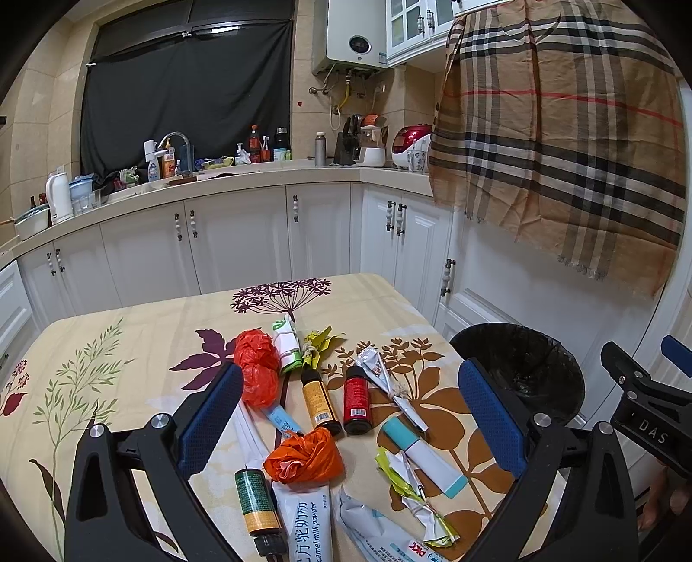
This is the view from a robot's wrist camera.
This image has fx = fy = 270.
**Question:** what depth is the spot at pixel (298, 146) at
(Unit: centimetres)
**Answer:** Approx. 147.0 centimetres.

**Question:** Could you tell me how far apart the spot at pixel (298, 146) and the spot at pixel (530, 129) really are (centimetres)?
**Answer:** Approx. 143.4 centimetres.

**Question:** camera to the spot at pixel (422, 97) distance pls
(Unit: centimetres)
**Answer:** Approx. 121.2 centimetres.

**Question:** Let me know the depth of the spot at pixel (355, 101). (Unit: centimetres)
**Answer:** Approx. 141.2 centimetres.

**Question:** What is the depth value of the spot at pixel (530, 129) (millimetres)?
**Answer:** Approx. 349 millimetres.

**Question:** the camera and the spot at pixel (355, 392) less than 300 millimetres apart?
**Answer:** Yes.

